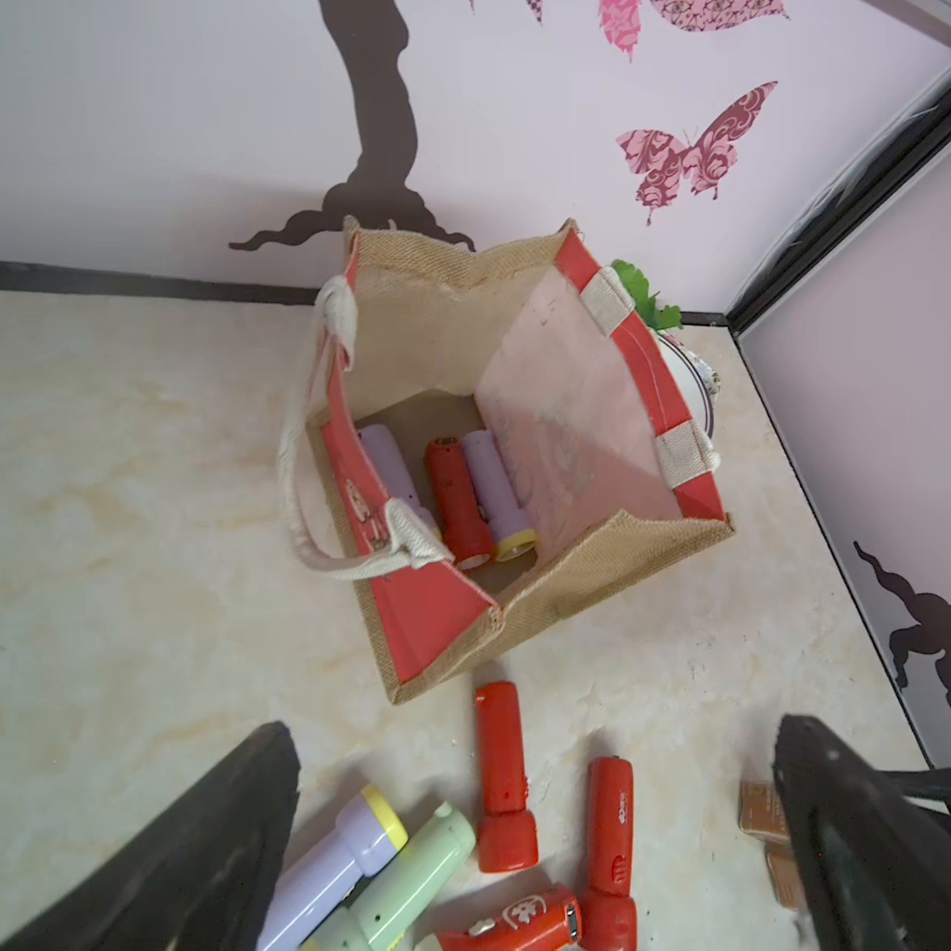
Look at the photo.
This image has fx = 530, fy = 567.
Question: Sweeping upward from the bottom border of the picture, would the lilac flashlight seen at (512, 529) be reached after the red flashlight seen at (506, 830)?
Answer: yes

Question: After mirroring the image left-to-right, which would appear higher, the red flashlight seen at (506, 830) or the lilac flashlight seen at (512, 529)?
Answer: the lilac flashlight

